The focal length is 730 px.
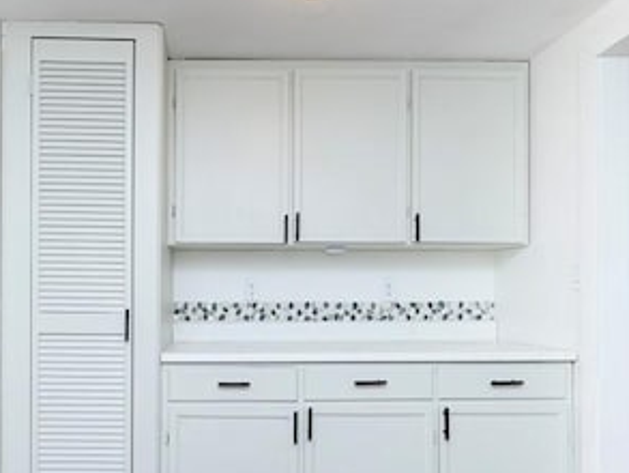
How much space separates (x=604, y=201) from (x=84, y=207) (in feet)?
6.40

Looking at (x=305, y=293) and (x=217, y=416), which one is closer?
(x=217, y=416)

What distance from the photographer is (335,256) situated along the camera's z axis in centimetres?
360

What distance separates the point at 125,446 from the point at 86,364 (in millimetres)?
352

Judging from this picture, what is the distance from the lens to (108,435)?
2696 mm

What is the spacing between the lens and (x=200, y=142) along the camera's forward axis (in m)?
3.15

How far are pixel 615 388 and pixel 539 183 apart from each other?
3.03 feet

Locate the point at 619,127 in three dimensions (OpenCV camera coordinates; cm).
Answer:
(111, -39, 290)

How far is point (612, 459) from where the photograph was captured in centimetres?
283

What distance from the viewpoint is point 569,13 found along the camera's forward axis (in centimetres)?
291

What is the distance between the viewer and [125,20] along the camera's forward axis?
276cm

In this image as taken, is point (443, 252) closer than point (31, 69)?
No

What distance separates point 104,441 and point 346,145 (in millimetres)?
1616

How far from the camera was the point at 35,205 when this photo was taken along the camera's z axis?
269 centimetres

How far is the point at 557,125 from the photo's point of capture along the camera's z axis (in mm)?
3169

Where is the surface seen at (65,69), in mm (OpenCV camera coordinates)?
(-959, -638, 2737)

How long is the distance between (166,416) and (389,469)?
2.99 ft

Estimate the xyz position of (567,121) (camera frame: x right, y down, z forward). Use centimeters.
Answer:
(99, -45, 309)

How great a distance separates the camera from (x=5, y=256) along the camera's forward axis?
2.66 meters

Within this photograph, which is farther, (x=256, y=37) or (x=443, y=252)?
(x=443, y=252)

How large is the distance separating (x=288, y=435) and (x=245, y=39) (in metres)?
1.60
